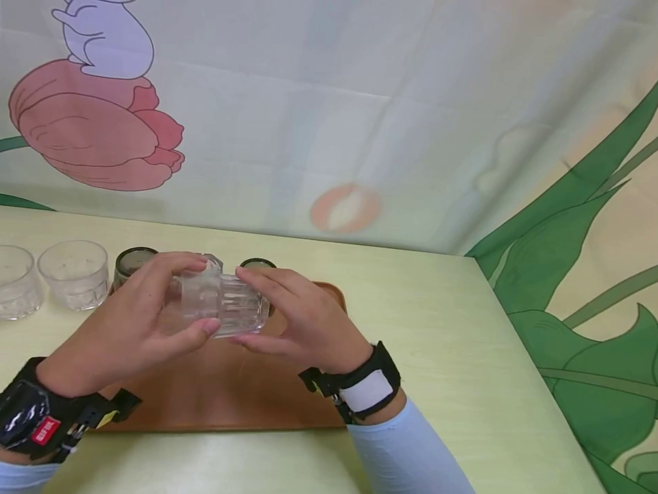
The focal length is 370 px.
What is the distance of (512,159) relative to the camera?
0.687 meters

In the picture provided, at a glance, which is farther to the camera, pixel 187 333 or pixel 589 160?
pixel 589 160

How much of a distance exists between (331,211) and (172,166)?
1.001 feet

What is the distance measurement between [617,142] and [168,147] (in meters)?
0.673

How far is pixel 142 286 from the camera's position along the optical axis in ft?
0.981

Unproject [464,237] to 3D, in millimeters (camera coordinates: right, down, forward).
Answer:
(297, -22, 837)

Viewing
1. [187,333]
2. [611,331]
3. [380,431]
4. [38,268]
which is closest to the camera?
[187,333]

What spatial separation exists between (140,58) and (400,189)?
0.480 metres

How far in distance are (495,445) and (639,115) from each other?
556mm

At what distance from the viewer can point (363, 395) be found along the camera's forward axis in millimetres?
364

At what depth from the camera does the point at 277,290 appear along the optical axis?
0.350 m

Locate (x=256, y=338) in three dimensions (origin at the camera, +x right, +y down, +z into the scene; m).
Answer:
(-0.073, 0.102, 0.362)

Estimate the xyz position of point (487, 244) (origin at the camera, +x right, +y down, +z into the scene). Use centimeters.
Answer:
(34.0, -0.5, 82.1)

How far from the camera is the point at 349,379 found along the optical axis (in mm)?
366

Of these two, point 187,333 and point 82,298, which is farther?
point 82,298

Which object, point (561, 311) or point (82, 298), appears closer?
point (82, 298)

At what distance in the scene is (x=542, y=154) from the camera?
0.665 metres

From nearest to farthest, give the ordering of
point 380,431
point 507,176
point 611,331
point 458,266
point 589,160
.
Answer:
point 380,431 < point 611,331 < point 589,160 < point 507,176 < point 458,266

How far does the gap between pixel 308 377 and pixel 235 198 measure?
1.232 ft

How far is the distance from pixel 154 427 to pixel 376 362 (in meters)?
0.288

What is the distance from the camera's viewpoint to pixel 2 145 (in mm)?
524

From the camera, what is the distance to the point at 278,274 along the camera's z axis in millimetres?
372

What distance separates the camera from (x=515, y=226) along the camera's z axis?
0.750 m
